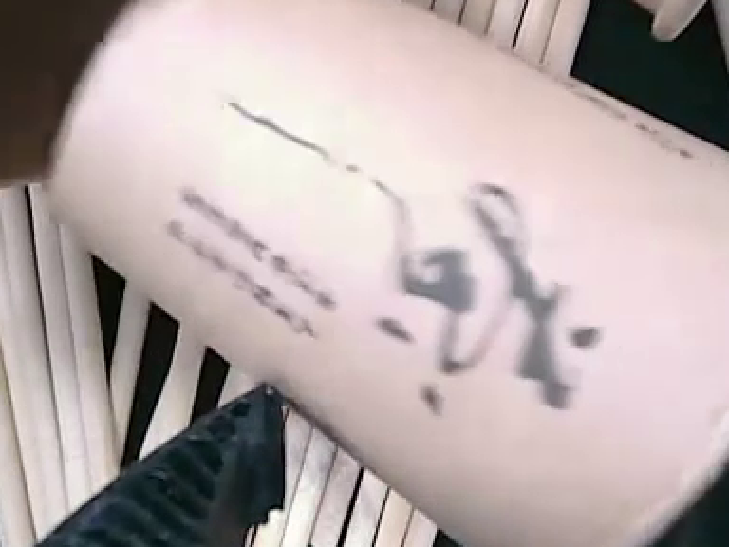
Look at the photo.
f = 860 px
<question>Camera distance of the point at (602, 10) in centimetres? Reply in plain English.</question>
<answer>Around 16.4 centimeters.</answer>
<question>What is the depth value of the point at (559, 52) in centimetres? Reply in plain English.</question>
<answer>Somewhere near 16.2 centimeters.</answer>
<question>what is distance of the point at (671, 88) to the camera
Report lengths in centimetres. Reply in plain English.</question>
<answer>Estimated at 16.4 centimeters.</answer>
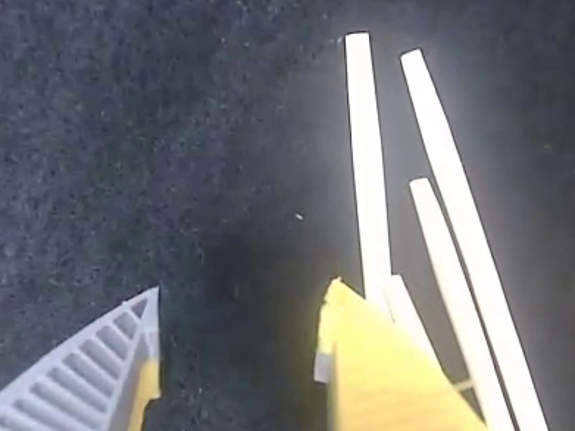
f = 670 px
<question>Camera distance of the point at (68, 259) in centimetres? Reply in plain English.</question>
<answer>Around 13.5 centimeters.</answer>
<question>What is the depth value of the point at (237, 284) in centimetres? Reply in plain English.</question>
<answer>Somewhere near 13.9 centimeters.</answer>
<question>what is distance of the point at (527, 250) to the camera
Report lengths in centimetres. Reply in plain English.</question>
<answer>Estimated at 14.5 centimeters.</answer>
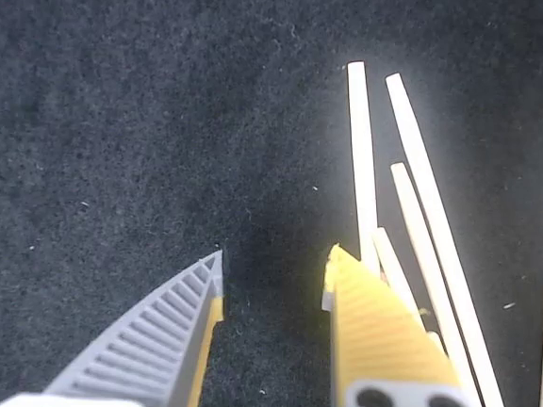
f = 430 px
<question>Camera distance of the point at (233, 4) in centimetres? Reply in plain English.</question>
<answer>Around 12.3 centimeters.</answer>
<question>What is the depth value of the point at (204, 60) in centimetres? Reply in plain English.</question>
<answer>Somewhere near 12.5 centimeters.</answer>
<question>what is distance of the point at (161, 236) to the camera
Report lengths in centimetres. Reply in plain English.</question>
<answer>Estimated at 13.3 centimeters.</answer>
